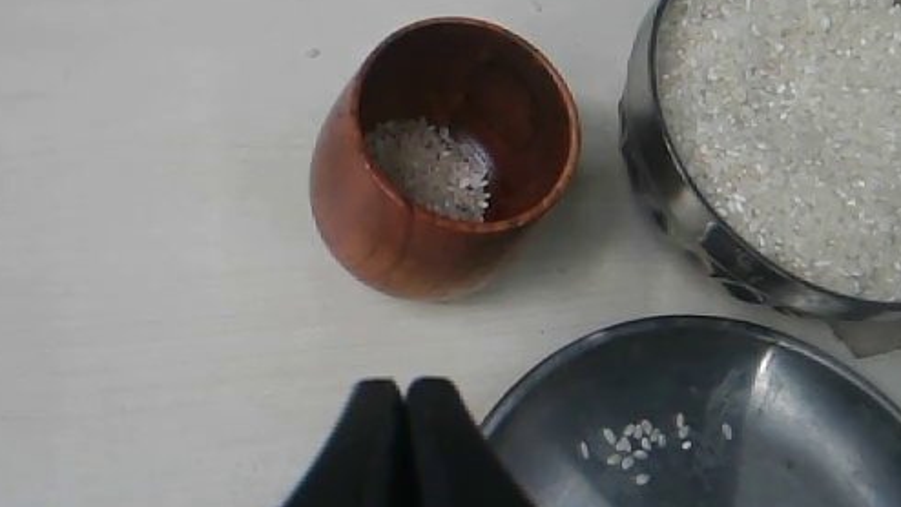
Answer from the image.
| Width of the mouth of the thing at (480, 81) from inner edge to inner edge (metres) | 0.063 |
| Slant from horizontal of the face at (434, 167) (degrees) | 7 |
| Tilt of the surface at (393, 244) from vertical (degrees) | 6 |
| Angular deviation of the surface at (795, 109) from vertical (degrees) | 84 |
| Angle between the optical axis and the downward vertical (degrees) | 25 |
